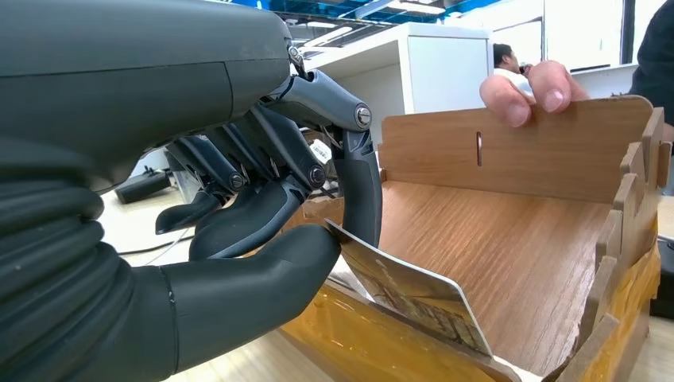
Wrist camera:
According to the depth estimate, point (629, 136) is 20 cm from the camera.
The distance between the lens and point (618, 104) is 20 cm.
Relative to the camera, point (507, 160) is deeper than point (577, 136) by 4 cm.
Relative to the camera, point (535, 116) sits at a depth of 23 cm.
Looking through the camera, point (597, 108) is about 20 cm away.
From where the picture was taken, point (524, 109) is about 23 cm away.
